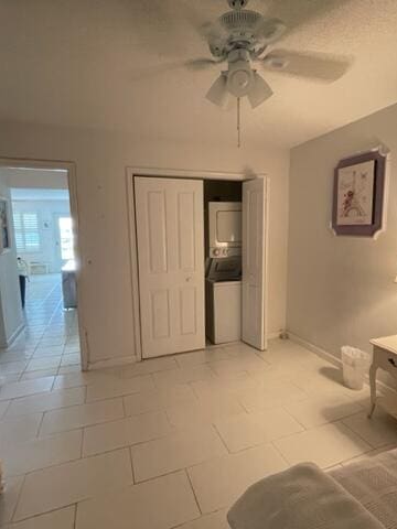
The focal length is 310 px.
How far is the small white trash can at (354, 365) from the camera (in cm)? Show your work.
Edge pixels: (354, 347), (354, 390)
True span ≈ 36.7 cm
Apparent span = 390 − 347 = 43 px
Distance from the camera = focal length × true span ÷ apparent span = 310 × 36.7 ÷ 43 = 264.6 cm
